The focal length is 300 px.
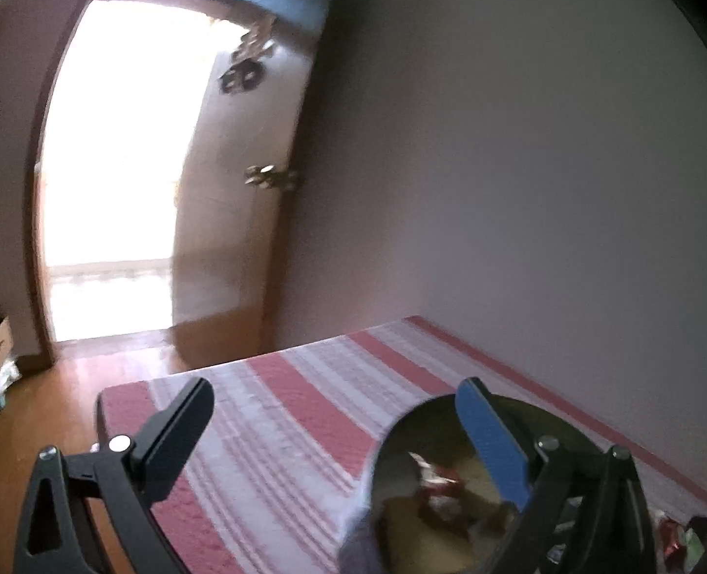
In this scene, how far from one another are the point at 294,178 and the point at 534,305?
57.7cm

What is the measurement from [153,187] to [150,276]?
768mm

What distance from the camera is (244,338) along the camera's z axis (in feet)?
2.765

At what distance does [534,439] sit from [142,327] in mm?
1993

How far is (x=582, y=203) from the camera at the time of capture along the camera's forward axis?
363 mm

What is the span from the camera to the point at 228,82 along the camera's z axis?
0.806 m

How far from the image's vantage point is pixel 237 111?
0.798 metres

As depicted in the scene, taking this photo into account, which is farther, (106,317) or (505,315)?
(106,317)

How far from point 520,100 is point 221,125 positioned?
3.037 ft

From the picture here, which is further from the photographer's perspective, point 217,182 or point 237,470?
point 217,182

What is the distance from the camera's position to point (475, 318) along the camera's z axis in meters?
0.516

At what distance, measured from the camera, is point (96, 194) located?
158.1 cm

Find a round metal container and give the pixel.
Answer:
(445, 504)

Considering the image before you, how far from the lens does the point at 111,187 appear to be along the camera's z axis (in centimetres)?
165.5

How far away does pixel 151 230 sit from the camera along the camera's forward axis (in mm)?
2092

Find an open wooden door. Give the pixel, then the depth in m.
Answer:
(240, 206), 0.792 m

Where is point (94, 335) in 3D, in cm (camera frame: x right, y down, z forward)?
(-151.5, 27.2, 126.1)

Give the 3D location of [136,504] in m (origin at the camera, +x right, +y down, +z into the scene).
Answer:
(-0.043, 0.044, 0.037)

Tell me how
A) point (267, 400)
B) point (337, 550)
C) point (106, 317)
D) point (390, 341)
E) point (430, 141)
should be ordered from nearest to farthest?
1. point (337, 550)
2. point (267, 400)
3. point (390, 341)
4. point (430, 141)
5. point (106, 317)
